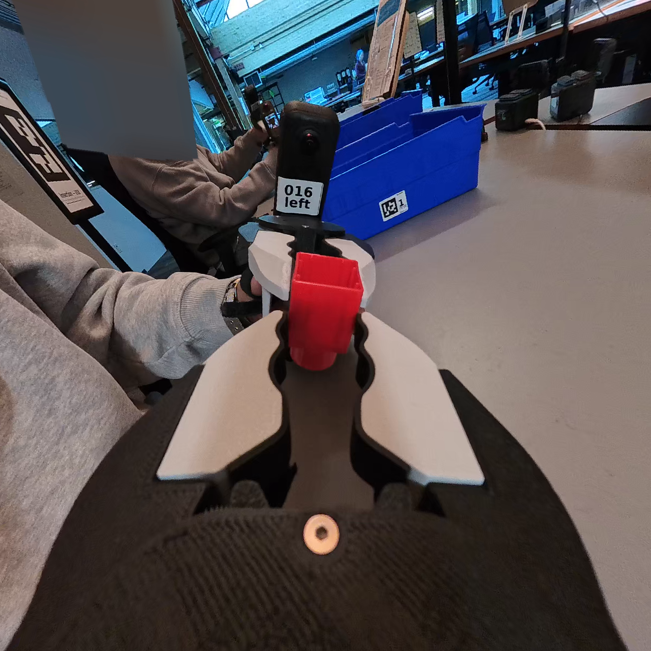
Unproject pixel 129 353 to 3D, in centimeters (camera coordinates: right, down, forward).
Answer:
(-23.8, 3.4, 35.3)

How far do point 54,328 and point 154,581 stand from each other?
0.33 metres

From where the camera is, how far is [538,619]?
4.1 cm

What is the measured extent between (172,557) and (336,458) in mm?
165

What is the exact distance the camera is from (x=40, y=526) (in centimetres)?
20.0

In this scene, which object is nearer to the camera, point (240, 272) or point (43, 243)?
point (43, 243)

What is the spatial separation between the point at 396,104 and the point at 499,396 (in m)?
0.88

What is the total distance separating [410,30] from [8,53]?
14.730 feet

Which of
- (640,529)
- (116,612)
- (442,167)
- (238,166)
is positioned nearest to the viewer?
(116,612)

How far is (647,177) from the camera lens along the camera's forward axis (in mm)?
311

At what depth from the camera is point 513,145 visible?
1.743 ft

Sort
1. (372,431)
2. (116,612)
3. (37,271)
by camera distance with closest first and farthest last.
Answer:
(116,612), (372,431), (37,271)

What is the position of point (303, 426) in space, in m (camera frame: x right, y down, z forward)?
(-0.017, 0.080, 0.230)

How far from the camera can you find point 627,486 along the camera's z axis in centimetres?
13.5

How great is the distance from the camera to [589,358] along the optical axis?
18.8 cm

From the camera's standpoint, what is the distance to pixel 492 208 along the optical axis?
15.11 inches

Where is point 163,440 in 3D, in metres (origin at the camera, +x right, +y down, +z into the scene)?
(-0.039, 0.028, 0.069)

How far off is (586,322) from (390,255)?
0.23m

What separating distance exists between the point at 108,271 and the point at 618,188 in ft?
1.93

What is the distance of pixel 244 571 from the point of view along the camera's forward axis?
1.76 inches

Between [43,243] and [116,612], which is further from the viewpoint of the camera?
[43,243]

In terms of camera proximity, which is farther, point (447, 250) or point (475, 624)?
point (447, 250)

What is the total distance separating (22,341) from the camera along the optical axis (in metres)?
0.24
